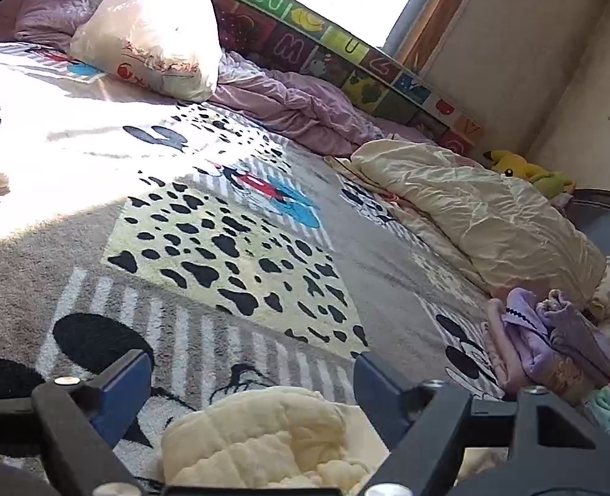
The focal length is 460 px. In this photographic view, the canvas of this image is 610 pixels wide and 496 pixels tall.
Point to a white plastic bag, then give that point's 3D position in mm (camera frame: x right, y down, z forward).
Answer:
(152, 29), at (-353, -527, 967)

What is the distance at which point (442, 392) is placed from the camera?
9.7cm

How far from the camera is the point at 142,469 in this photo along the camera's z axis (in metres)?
0.226

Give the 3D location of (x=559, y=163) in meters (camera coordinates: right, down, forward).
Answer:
(1.155, -0.376, 1.816)

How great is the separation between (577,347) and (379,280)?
33.5 cm

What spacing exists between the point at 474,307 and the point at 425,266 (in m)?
0.135

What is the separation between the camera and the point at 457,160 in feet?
4.410

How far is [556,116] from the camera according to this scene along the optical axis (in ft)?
6.270

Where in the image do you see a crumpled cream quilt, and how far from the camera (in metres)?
(485, 214), 1.085 metres

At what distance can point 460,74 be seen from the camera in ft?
5.897

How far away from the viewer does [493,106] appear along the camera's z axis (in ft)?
6.201

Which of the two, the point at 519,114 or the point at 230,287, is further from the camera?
the point at 519,114

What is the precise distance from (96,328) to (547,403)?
29.7cm

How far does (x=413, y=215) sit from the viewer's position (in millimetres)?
1151

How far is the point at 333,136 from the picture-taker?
54.79 inches

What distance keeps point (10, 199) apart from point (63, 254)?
0.292ft

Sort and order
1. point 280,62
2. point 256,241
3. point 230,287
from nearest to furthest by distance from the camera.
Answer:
point 230,287 < point 256,241 < point 280,62

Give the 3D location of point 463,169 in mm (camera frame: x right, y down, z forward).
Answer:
(471, -229, 1283)

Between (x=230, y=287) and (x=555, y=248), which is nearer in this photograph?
(x=230, y=287)
